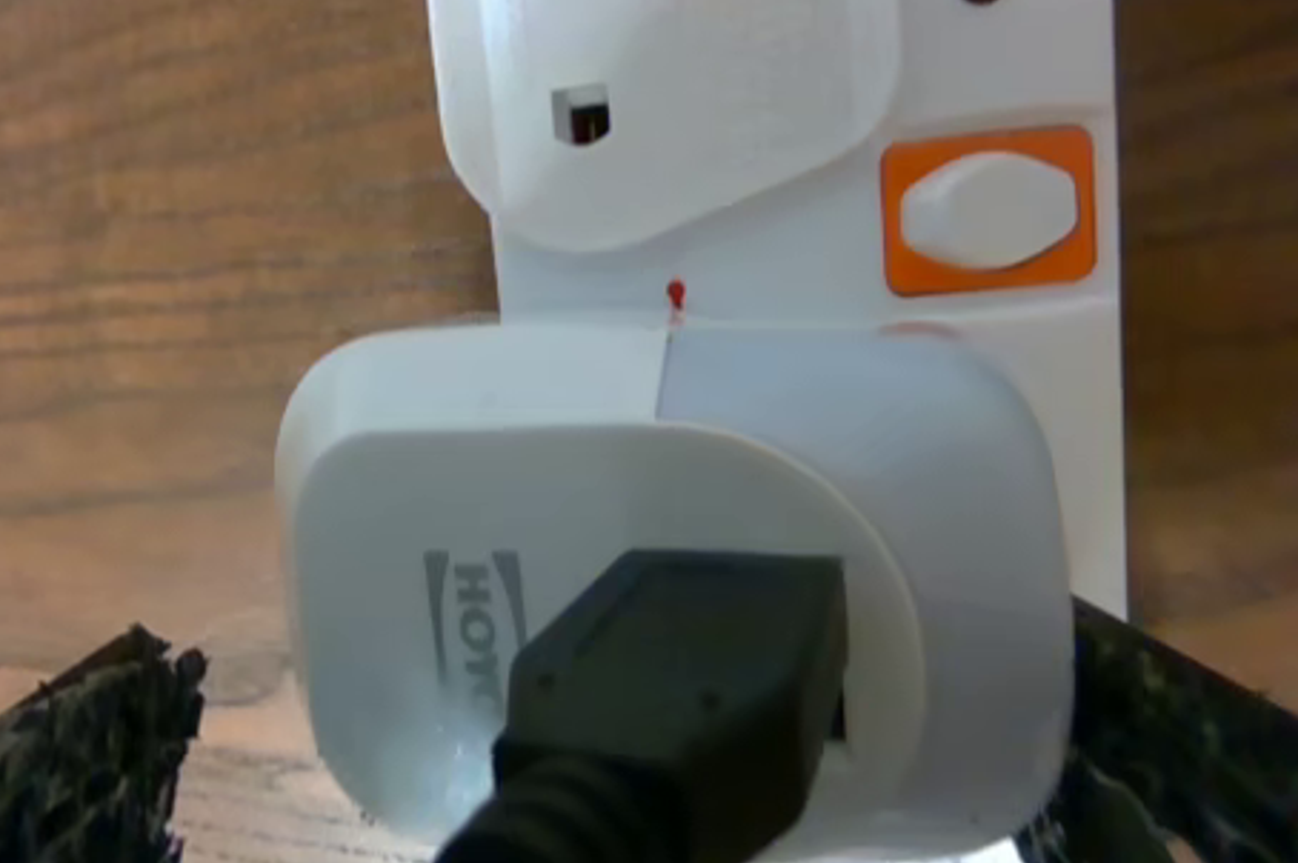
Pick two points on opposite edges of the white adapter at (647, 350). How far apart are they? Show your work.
Physical size ≈ 7.7 cm
Endpoints: (344, 350), (1116, 350)
Size in pixels = 1116 - 344 = 772 px
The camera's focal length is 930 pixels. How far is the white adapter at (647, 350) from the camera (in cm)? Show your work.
Depth = focal length * physical size / size in pixels = 930 * 7.7 / 772 = 9.3 cm
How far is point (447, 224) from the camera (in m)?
0.136
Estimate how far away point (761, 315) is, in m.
0.097
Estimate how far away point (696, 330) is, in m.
0.077
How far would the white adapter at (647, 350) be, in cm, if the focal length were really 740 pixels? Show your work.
Depth = focal length * physical size / size in pixels = 740 * 7.7 / 772 = 7.4 cm
